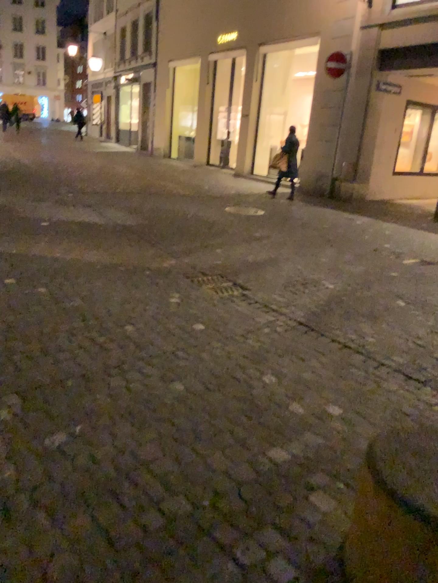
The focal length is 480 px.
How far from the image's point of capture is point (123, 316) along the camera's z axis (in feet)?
11.2

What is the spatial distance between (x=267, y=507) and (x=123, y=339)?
159cm

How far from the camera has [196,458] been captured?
6.46 feet

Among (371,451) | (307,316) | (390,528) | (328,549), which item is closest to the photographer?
(390,528)

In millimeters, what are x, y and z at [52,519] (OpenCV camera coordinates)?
(-549, 778, 1601)

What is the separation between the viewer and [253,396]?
2.50m

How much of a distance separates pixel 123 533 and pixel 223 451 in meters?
0.58

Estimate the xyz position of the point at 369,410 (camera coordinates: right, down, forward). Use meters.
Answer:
(0.77, 0.64, 2.47)

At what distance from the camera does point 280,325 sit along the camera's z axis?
11.6 ft

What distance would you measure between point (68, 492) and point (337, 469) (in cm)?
106

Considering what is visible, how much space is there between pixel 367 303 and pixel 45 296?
2621mm

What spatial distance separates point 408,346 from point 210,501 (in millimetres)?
2102

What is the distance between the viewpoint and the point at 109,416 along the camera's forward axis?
7.23 feet

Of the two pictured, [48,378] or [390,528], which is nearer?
[390,528]

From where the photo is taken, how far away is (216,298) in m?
4.01

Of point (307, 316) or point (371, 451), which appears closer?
point (371, 451)

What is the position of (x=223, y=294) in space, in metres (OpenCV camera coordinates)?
(0.05, 0.07, 4.13)

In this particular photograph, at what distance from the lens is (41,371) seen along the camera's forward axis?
255 centimetres

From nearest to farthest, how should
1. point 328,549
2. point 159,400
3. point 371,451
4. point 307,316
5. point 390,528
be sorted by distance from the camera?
point 390,528 < point 371,451 < point 328,549 < point 159,400 < point 307,316

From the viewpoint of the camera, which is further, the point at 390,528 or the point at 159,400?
the point at 159,400

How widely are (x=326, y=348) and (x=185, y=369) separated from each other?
3.40 feet

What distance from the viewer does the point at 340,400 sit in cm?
255

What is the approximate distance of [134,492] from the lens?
175 centimetres
